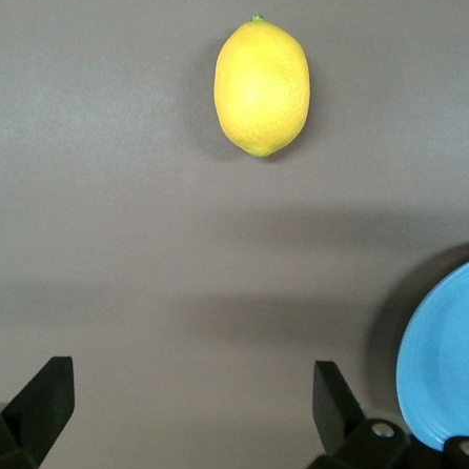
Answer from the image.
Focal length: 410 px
> The lemon at <262, 74>: how long?
[a] 9 cm
[b] 4 cm
a
> How much is the width of the lemon at <262, 74>?
[a] 11 cm
[b] 3 cm
[c] 6 cm
c
